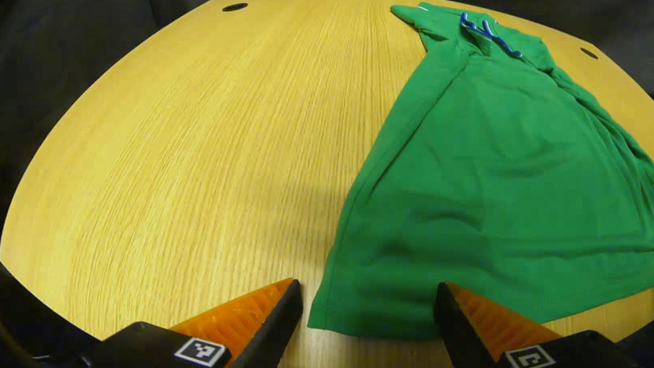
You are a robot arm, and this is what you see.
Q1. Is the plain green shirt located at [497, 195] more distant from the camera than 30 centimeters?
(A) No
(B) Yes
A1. A

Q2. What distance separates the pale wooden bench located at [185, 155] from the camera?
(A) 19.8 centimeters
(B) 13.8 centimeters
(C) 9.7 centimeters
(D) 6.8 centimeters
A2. A

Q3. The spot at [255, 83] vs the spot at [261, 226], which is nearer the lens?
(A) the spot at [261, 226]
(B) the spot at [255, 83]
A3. A

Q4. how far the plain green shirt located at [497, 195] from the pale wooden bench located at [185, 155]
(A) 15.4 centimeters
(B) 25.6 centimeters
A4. B

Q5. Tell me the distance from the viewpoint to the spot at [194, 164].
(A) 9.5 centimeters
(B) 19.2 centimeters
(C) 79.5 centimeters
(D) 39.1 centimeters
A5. B

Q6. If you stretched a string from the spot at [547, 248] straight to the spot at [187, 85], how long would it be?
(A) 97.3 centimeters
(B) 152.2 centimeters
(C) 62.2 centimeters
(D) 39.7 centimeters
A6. D

